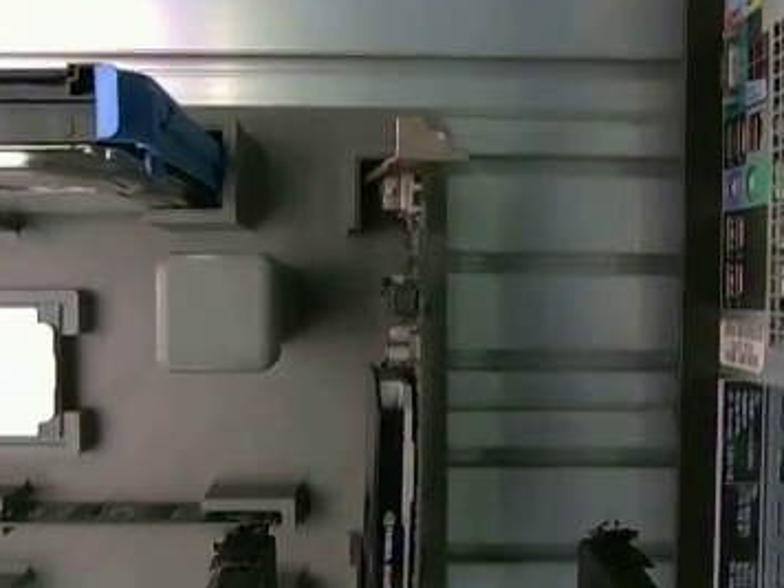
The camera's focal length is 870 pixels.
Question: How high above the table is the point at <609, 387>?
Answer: Around 0.0 cm

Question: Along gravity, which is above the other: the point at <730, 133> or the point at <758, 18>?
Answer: The point at <758, 18>

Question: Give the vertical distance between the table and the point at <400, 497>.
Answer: Around 8.2 cm

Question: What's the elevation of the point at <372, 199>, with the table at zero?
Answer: Around 3.8 cm

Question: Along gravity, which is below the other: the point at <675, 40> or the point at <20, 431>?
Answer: The point at <675, 40>

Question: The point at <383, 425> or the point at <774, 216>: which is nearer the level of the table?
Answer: The point at <774, 216>

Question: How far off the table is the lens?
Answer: Around 35.3 cm

